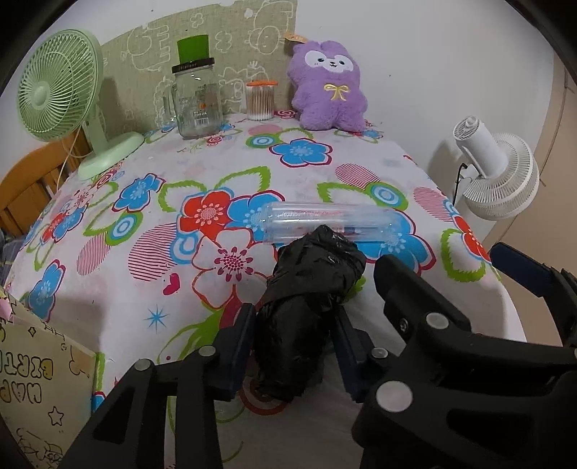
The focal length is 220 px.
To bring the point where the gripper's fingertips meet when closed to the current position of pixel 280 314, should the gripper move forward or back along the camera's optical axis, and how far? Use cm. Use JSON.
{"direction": "back", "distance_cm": 3.2}

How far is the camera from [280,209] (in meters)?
0.173

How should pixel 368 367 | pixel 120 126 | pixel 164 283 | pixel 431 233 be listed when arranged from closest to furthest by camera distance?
pixel 368 367, pixel 164 283, pixel 431 233, pixel 120 126

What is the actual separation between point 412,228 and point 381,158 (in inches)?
5.73

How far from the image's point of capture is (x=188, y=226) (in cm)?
18.4

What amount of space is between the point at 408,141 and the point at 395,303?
2.056 feet

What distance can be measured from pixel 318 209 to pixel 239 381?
0.135 metres

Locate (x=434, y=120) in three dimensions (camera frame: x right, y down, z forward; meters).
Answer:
(0.411, -0.377, 0.451)

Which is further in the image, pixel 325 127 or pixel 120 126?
pixel 120 126

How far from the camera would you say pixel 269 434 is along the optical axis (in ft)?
0.290

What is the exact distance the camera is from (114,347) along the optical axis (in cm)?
11.0

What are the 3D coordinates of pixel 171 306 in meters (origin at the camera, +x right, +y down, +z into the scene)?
(-0.082, 0.037, 0.135)

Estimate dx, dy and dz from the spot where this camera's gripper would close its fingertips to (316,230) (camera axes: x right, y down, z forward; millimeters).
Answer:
(16, -48, 6)

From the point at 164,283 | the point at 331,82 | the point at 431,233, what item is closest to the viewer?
the point at 164,283

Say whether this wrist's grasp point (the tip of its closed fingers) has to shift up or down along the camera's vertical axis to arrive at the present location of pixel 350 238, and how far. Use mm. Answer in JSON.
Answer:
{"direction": "up", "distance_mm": 46}

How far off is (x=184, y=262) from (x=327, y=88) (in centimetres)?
34.3

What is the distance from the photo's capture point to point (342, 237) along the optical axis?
13.7 centimetres

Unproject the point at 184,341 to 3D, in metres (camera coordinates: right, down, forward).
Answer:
(-0.067, 0.056, 0.120)

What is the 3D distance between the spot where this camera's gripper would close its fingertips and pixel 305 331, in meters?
0.036

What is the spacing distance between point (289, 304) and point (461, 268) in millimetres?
167

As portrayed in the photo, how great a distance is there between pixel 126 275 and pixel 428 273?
0.250m

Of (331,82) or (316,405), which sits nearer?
(316,405)

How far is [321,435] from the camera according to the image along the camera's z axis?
88 millimetres

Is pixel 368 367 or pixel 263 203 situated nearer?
pixel 368 367

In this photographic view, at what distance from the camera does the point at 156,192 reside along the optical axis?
8.73 inches

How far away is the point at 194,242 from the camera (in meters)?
0.171

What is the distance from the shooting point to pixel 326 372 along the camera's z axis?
11.2 cm
